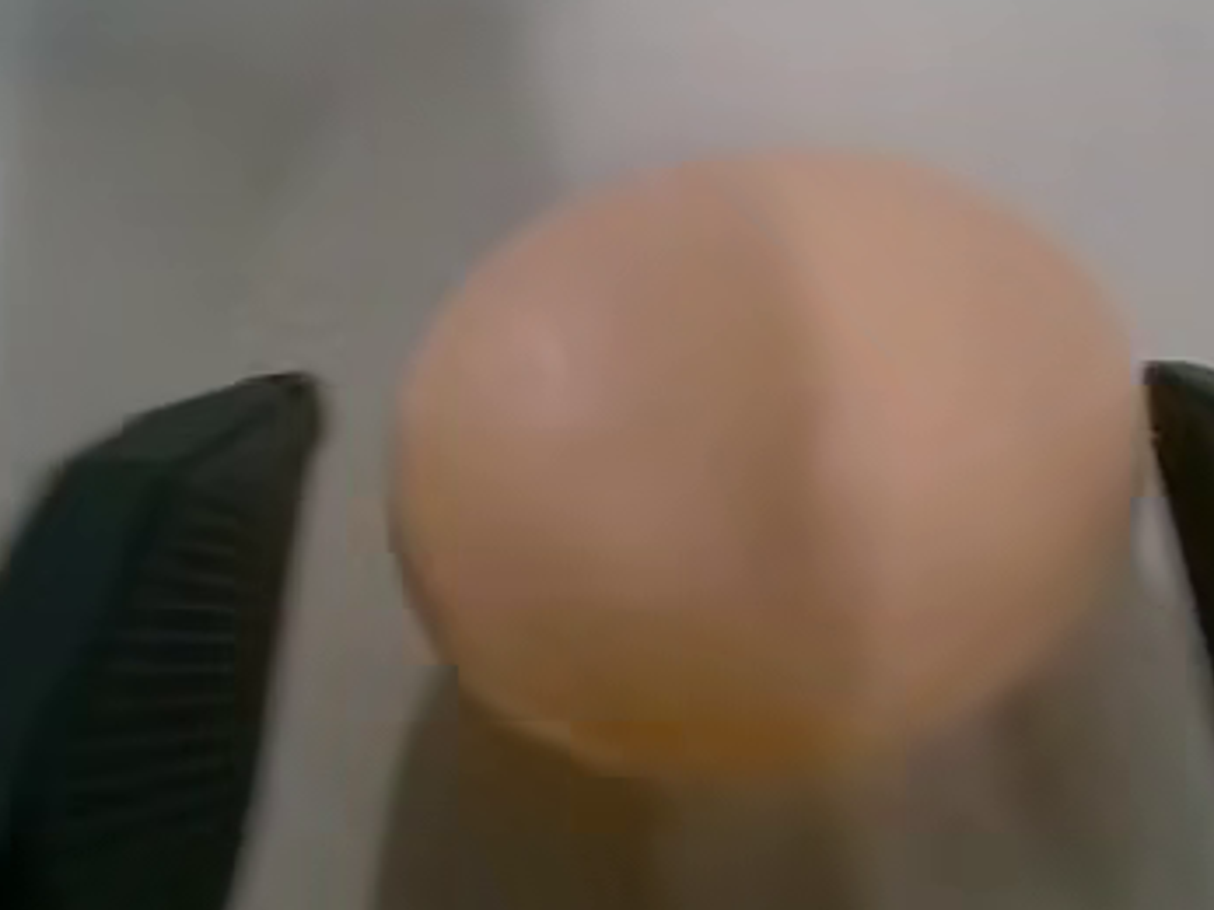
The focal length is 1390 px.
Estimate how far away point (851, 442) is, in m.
0.085
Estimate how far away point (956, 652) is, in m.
0.083
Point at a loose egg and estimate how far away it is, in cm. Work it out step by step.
Position in the image: (774, 449)
Edges: (393, 465), (1142, 465)
Size in pixels = 1142 - 393 = 749 px
True size ≈ 5.0 cm
Depth = focal length * true size / size in pixels = 1390 * 5.0 / 749 = 9.3 cm
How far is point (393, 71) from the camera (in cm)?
14.9
